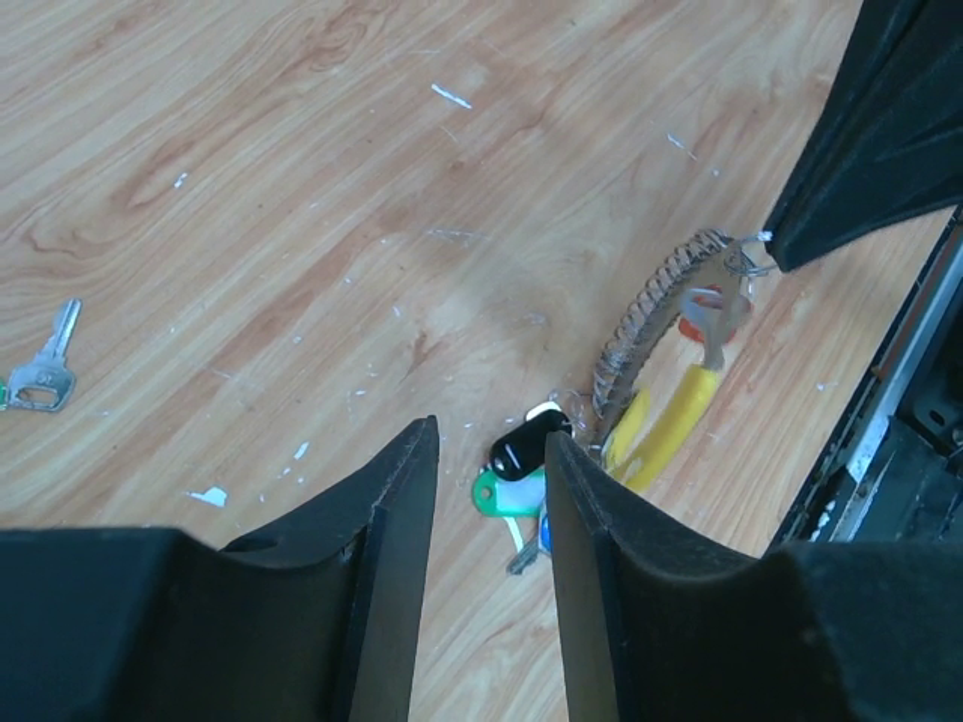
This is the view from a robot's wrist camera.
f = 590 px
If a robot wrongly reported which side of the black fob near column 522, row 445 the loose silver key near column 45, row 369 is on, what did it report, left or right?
right
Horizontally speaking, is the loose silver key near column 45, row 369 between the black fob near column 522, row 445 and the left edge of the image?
yes
